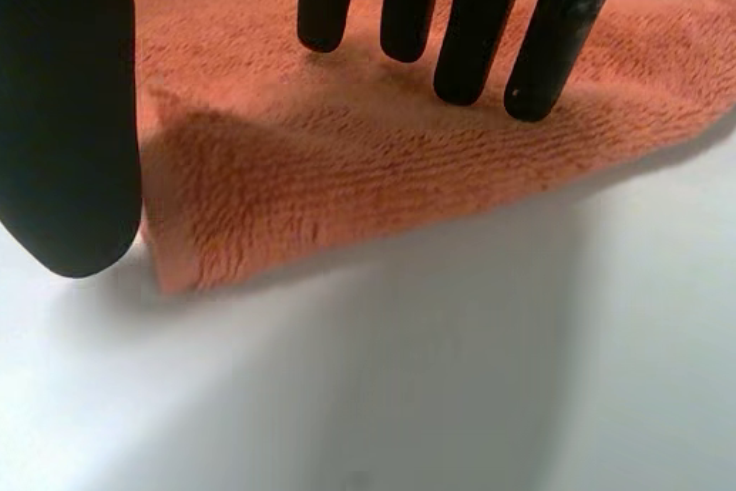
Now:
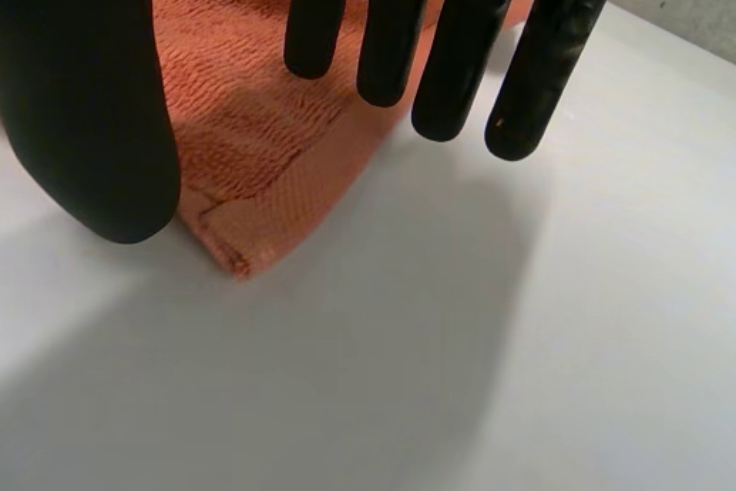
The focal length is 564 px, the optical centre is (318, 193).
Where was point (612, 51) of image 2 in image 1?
out of view
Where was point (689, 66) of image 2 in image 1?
out of view
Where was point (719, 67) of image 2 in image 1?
out of view
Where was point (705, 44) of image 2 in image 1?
out of view
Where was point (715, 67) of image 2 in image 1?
out of view
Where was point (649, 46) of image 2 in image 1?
out of view
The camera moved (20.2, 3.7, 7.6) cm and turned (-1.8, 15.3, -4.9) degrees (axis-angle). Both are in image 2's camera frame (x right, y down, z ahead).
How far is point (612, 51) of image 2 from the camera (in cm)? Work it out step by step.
Same point in image 1: out of view, so can't triangulate
Depth by eye ≈ 42.4 cm
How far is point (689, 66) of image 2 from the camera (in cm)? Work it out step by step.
Same point in image 1: out of view, so can't triangulate
Depth by eye ≈ 44.5 cm
